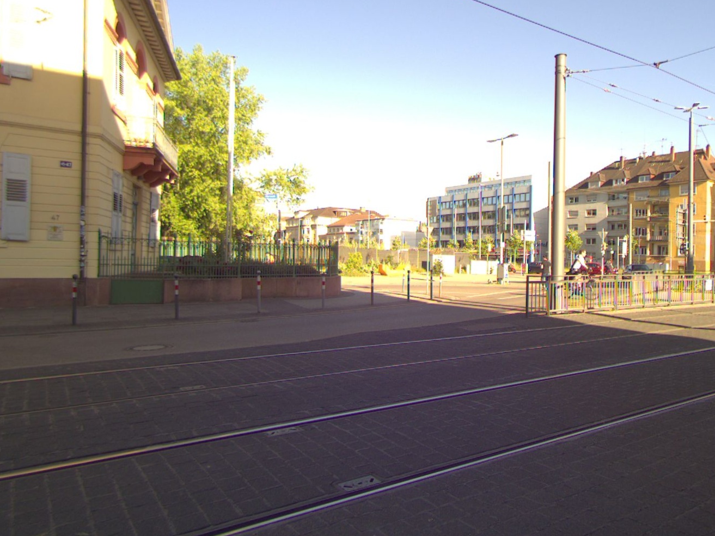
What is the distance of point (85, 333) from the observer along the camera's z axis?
32.8ft

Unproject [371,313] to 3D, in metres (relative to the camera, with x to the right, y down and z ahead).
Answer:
(0.37, 1.08, 13.32)

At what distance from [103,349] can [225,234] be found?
10.5m

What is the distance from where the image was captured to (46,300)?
1411cm

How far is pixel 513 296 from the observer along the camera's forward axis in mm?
18078

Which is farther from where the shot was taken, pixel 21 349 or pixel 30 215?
pixel 30 215

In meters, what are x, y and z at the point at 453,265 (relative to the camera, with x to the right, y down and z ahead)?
(10.44, -0.27, 57.15)

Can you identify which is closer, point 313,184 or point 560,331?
point 560,331

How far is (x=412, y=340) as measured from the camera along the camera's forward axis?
862cm

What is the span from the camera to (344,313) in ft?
43.8

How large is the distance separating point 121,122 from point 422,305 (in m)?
10.8

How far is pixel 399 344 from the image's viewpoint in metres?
8.20

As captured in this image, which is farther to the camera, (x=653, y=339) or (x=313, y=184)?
(x=313, y=184)

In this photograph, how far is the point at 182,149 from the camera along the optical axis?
51.5 metres

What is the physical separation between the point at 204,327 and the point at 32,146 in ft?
23.7

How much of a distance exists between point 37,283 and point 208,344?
7.78 m

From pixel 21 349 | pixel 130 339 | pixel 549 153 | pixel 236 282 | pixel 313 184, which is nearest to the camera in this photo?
pixel 21 349

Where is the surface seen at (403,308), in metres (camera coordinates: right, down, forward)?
(1.25, 1.04, 14.26)

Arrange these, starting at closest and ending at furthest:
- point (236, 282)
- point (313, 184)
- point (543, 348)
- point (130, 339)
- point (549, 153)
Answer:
1. point (543, 348)
2. point (130, 339)
3. point (549, 153)
4. point (236, 282)
5. point (313, 184)

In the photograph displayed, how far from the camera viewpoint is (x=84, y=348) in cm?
840

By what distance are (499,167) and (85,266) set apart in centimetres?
2491

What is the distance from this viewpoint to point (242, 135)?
52.4 m

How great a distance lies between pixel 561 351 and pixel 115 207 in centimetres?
1377
